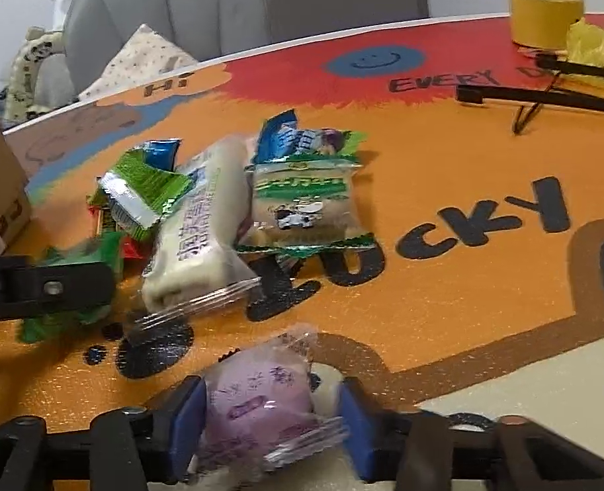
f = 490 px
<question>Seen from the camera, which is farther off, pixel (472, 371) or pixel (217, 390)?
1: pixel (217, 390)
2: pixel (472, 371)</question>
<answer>2: pixel (472, 371)</answer>
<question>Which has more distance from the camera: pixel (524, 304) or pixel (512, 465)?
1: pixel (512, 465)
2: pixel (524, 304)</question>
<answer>2: pixel (524, 304)</answer>
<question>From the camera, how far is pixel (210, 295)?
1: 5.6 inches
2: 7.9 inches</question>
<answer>2: 7.9 inches</answer>
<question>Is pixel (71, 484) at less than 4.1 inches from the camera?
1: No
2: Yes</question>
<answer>1: No</answer>
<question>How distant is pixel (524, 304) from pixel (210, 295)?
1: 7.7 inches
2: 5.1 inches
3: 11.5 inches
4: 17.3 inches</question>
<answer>2: 5.1 inches</answer>
